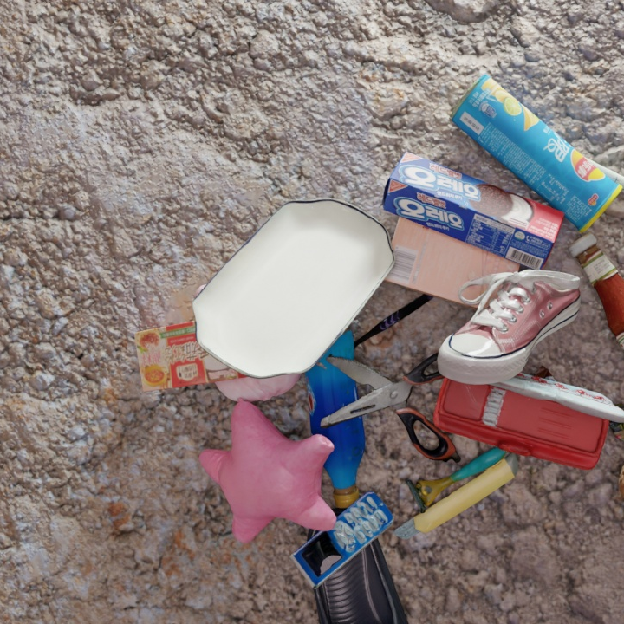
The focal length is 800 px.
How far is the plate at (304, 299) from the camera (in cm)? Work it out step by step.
Opposite edges: (361, 209), (226, 365)
Real span: about 23.6 cm
Apparent span = sqrt((361 - 226)^2 + (365 - 209)^2) = 206 px
Distance = focal length * real span / apparent span = 800 * 23.6 / 206 = 91.7 cm
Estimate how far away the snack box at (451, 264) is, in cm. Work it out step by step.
Opposite edges: (397, 220), (518, 269)
Real span: about 15.8 cm
Apparent span = sqrt((518 - 397)^2 + (269 - 220)^2) = 131 px
Distance = focal length * real span / apparent span = 800 * 15.8 / 131 = 96.5 cm
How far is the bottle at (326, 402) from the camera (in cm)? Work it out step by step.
Opposite edges: (328, 350), (346, 507)
Real span: about 18.8 cm
Apparent span = sqrt((346 - 328)^2 + (507 - 350)^2) = 158 px
Distance = focal length * real span / apparent span = 800 * 18.8 / 158 = 95.2 cm
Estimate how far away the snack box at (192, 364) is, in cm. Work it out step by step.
Opposite edges: (144, 390), (244, 376)
Real span: about 12.0 cm
Apparent span = sqrt((244 - 144)^2 + (390 - 376)^2) = 101 px
Distance = focal length * real span / apparent span = 800 * 12.0 / 101 = 95.0 cm
